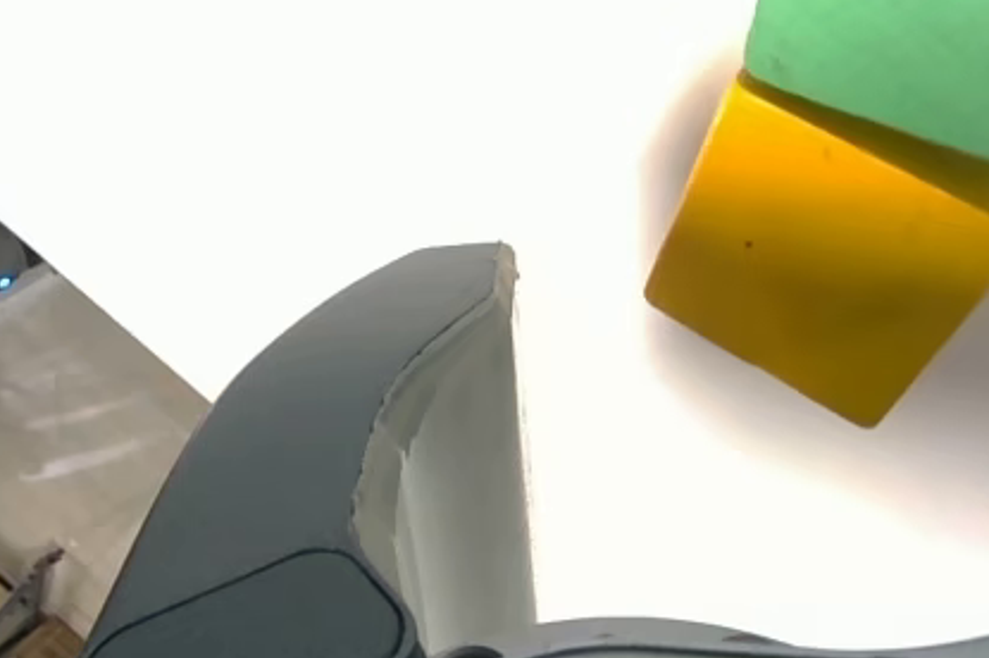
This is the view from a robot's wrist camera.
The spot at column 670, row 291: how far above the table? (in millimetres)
Roughly 39 mm.
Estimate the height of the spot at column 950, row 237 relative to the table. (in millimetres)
Roughly 39 mm.
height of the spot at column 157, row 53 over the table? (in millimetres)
Roughly 0 mm.
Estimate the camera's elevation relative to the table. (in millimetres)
Roughly 141 mm.
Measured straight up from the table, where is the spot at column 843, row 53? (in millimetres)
Roughly 38 mm.
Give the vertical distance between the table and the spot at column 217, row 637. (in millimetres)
Roughly 124 mm.
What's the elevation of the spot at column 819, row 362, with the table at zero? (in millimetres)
Roughly 39 mm.
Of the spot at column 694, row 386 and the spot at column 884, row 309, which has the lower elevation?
The spot at column 694, row 386.
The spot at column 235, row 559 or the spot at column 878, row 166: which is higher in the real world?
The spot at column 235, row 559.
